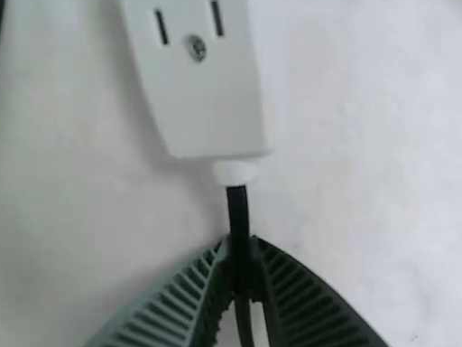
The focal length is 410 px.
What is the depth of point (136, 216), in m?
0.118
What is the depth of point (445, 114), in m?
0.116
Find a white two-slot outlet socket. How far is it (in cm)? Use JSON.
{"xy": [183, 5], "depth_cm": 8.9}
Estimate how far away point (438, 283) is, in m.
0.130
